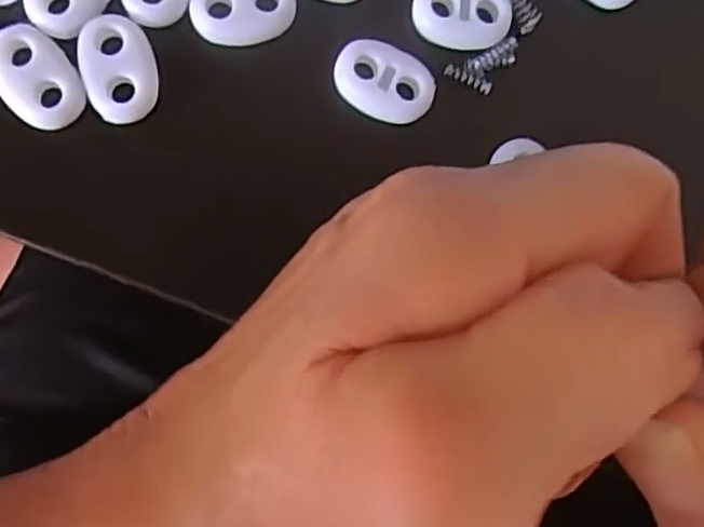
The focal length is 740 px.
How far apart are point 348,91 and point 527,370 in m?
0.096

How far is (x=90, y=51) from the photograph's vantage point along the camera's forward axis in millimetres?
155

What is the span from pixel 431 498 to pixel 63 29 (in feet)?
0.421

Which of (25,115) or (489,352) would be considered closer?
(489,352)

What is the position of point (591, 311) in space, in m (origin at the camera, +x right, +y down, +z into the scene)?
(0.029, 0.006, 0.089)

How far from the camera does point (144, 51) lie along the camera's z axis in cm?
15.6

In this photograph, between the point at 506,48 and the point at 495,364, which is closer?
the point at 495,364

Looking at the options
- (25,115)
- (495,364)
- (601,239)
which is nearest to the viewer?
(495,364)

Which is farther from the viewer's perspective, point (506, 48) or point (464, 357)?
point (506, 48)

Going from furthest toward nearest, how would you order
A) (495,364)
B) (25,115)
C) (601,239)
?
(25,115), (601,239), (495,364)

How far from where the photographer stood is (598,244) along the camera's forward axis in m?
0.104

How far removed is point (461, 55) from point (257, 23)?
1.84 inches

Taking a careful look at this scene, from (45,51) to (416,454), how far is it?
0.398ft

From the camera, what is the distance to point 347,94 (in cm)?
16.3

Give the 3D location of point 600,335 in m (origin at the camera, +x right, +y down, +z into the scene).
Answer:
(0.029, 0.008, 0.087)

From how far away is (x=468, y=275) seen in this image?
0.089 metres

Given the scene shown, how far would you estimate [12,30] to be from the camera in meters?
0.152

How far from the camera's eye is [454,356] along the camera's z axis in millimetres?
84

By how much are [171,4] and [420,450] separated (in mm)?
119

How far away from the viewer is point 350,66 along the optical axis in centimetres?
16.3

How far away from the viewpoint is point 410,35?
6.62 inches

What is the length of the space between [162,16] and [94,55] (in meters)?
0.017

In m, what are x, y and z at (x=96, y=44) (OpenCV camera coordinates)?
(-0.054, -0.046, 0.155)
